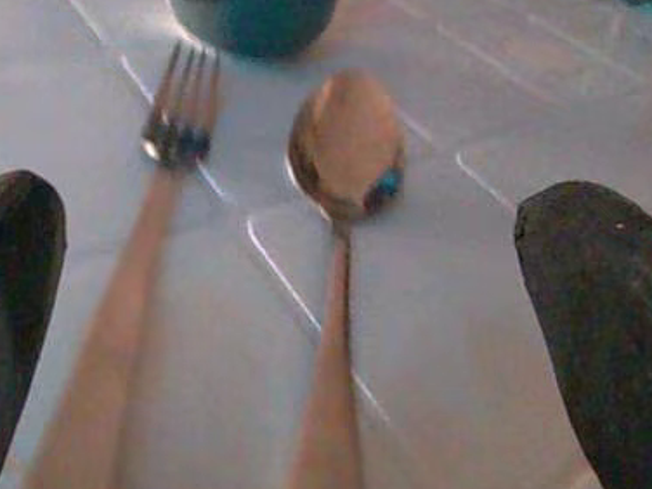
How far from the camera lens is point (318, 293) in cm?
17.1

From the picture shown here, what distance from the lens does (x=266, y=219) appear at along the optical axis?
0.617ft

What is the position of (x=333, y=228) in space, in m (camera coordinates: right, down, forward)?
(0.002, -0.005, 0.193)

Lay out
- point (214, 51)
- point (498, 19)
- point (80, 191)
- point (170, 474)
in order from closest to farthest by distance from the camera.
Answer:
point (170, 474) < point (80, 191) < point (214, 51) < point (498, 19)

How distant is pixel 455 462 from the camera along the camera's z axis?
144 millimetres

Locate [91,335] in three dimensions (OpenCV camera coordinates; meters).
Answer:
(-0.048, 0.019, 0.141)

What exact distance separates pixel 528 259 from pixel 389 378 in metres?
0.062

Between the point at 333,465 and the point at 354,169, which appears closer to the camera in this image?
the point at 333,465

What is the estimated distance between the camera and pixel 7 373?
7.6 centimetres

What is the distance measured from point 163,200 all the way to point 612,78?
27.4 centimetres

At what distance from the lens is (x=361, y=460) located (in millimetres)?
138

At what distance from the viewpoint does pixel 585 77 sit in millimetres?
359

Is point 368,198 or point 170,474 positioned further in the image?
point 368,198

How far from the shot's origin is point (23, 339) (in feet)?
0.263

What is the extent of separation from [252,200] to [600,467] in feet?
0.403

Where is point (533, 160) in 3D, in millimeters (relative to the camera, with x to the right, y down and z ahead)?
(74, -31, 262)

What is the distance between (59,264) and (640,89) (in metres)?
0.344

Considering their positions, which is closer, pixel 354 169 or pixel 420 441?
pixel 420 441

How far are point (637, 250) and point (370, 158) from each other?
0.139 metres

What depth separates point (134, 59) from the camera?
243 mm

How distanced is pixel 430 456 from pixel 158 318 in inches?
2.43

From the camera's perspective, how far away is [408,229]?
0.202 metres

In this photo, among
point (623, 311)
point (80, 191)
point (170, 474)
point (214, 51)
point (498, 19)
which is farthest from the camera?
point (498, 19)
